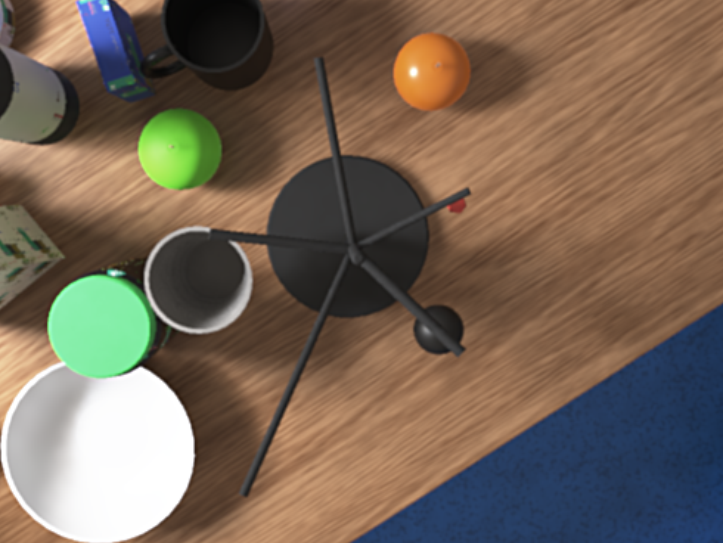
<question>Tell me if the ball at (446, 320) is beyond 100cm from the camera. (Y/N)</question>
<answer>N.</answer>
<question>Is the jar at (108, 322) in excess of 30cm from the lens? (Y/N)</question>
<answer>Y.</answer>
<question>Out of the point at (427, 474) and the point at (5, 222), which is closer in?</question>
<answer>point at (5, 222)</answer>
<question>I'm checking: the point at (99, 291) further than 27cm from the camera? (Y/N)</question>
<answer>Y.</answer>
<question>does the point at (595, 47) exceed 170cm in distance from the camera
(Y/N)</question>
<answer>N.</answer>
<question>How far away does the point at (135, 140) sit from the point where this was shot (cm)? No need to be exact. Leave out the unit.</question>
<answer>71</answer>
<question>does the point at (120, 22) exceed 100cm in distance from the camera
(Y/N)</question>
<answer>N.</answer>
<question>Tell me the distance between the camera and the point at (433, 77). I need it in cm. No need to be exact. Leave out the unit.</question>
<answer>65</answer>
